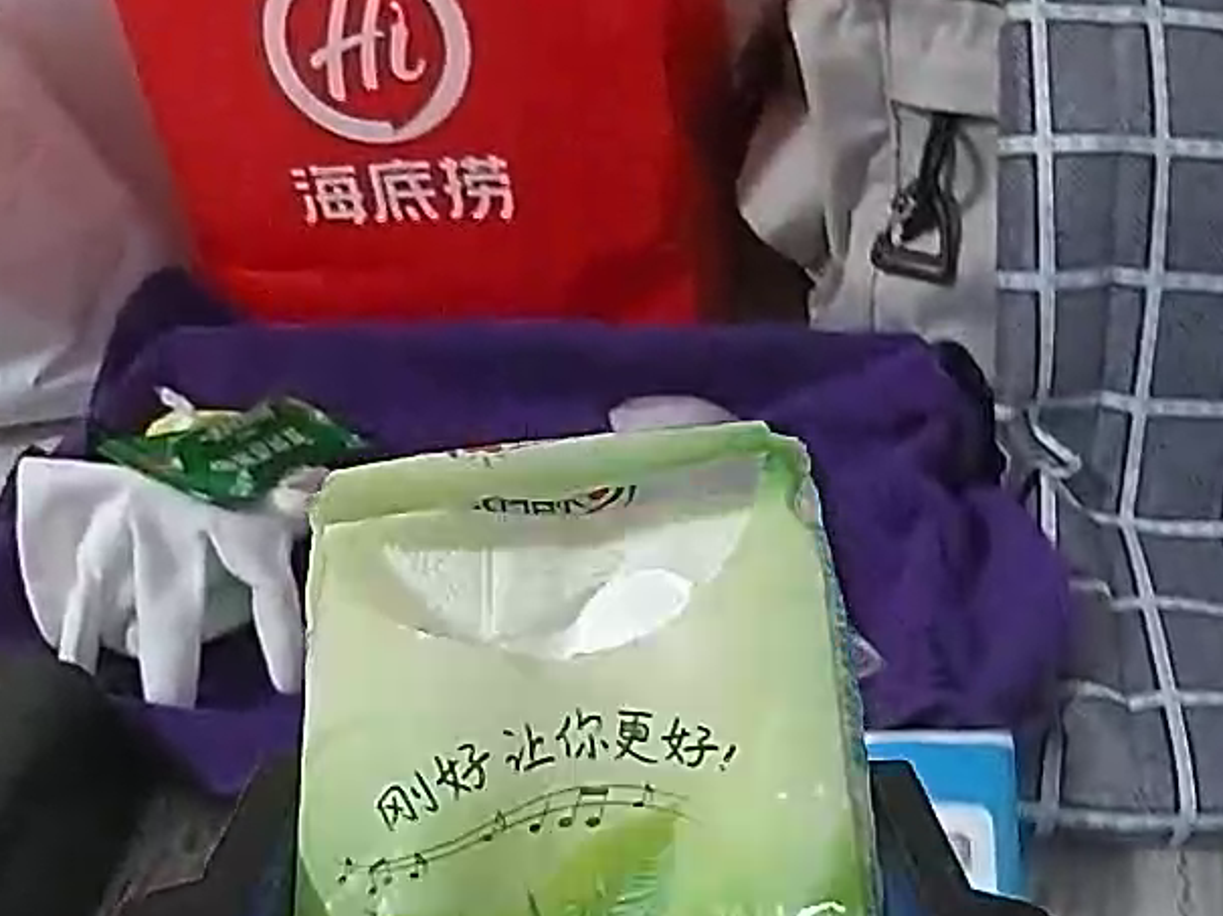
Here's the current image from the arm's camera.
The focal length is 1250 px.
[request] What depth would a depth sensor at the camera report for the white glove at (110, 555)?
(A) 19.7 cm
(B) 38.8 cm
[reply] B
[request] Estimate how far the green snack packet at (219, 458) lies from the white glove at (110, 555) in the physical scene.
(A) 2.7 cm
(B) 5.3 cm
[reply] B
